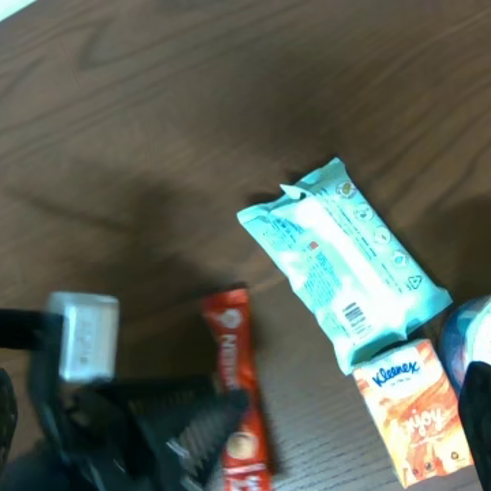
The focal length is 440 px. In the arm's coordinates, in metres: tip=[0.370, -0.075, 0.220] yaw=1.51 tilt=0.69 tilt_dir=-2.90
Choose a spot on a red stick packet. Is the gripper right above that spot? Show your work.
Red stick packet: pixel (225, 313)
Spot straight below the gripper: (306, 363)
Error right in the image: about -0.058 m
Error up in the image: about 0.036 m
Image right, in the arm's axes = (cos(yaw), sin(yaw)) = (cos(1.51), sin(1.51)) = (0.061, 0.998)
Image up, in the arm's axes = (-sin(yaw), cos(yaw)) = (-0.998, 0.061)
Move = error right * image right + error up * image up = -0.058 * (0.061, 0.998) + 0.036 * (-0.998, 0.061) = (-0.039, -0.056) m
Goal = tip + move = (0.370, -0.075) + (-0.039, -0.056) = (0.331, -0.131) m
Length of the move = sqrt((-0.039)^2 + (-0.056)^2) = 0.068 m
Lined up (within 0.02 m)? 0.068 >= 0.02, so no
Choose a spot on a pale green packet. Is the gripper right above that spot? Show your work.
Pale green packet: pixel (367, 292)
Spot straight below the gripper: (306, 363)
Error right in the image: about 0.042 m
Error up in the image: about 0.047 m
Image right, in the arm's axes = (cos(yaw), sin(yaw)) = (cos(1.51), sin(1.51)) = (0.061, 0.998)
Image up, in the arm's axes = (-sin(yaw), cos(yaw)) = (-0.998, 0.061)
Move = error right * image right + error up * image up = 0.042 * (0.061, 0.998) + 0.047 * (-0.998, 0.061) = (-0.044, 0.045) m
Goal = tip + move = (0.370, -0.075) + (-0.044, 0.045) = (0.326, -0.030) m
Length of the move = sqrt((-0.044)^2 + 0.045^2) = 0.063 m
Lined up (within 0.02 m)? 0.063 >= 0.02, so no
